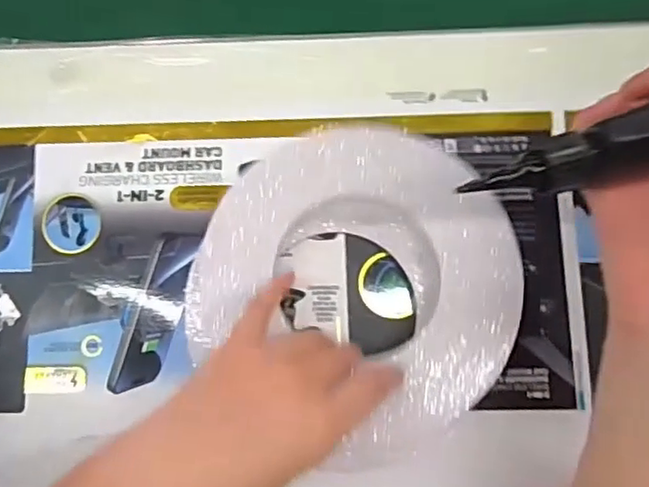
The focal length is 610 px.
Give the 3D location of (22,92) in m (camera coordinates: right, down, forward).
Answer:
(-0.220, -0.110, 0.417)

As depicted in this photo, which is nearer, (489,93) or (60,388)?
(60,388)

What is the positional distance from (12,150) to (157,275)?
14.0 centimetres

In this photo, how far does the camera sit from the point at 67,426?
39.5 centimetres

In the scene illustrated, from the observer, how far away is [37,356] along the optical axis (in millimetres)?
396

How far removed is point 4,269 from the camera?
15.90 inches

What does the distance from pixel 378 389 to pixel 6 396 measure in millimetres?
249

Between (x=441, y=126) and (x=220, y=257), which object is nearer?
(x=220, y=257)

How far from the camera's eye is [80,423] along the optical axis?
39.5 cm

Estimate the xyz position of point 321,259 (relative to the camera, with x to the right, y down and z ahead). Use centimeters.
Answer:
(-0.4, 1.0, 41.7)

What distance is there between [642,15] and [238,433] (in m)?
0.971

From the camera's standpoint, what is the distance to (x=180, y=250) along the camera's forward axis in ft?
1.343

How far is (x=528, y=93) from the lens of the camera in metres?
0.435

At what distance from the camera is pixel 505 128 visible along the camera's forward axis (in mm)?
432

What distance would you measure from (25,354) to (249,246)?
0.170 metres

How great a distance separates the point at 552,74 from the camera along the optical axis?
0.440m

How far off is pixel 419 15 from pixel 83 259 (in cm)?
88.6

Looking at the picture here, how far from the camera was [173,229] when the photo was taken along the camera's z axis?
1.344 feet

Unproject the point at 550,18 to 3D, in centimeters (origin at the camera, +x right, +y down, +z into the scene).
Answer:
(37.0, -37.4, 105.3)

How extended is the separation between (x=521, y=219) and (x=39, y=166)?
1.100ft
